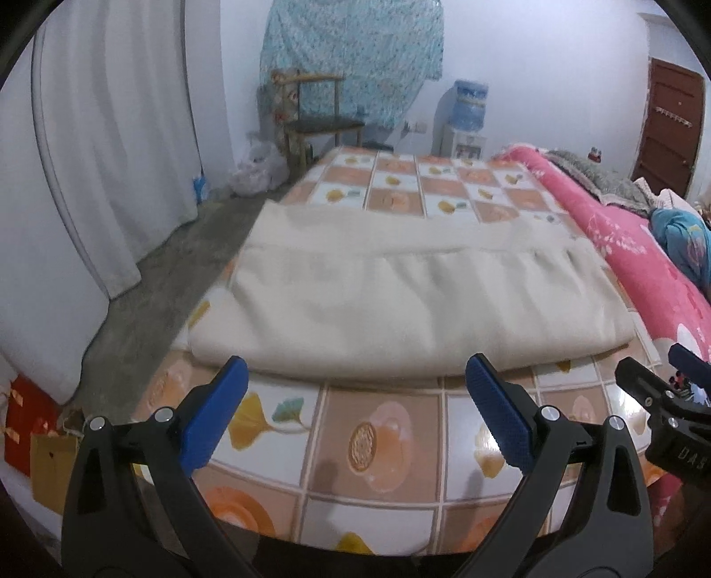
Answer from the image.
Between pixel (x=490, y=128) and pixel (x=193, y=262), the one more in the foreground is pixel (x=193, y=262).
Pixel (x=315, y=380) appears at a camera distance of 8.6 inches.
Pixel (x=315, y=380) and pixel (x=541, y=145) are 95.2 inches apart.
The depth of pixel (x=541, y=145) is 64.6 inches.
Pixel (x=351, y=486) has a depth from the camera of 6.1 inches.
Between pixel (x=240, y=104) and pixel (x=364, y=327), the greater distance from the camera belongs to pixel (x=240, y=104).
From pixel (x=240, y=104) to pixel (x=364, y=327) it is 73.7 inches.
Straight-line distance, pixel (x=490, y=128) to pixel (x=351, y=486): 89.1 inches.
